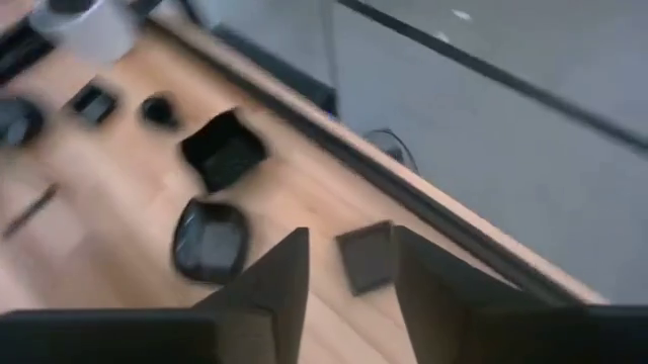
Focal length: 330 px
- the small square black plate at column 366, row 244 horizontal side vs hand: right
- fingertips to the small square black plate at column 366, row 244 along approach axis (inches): 8.1
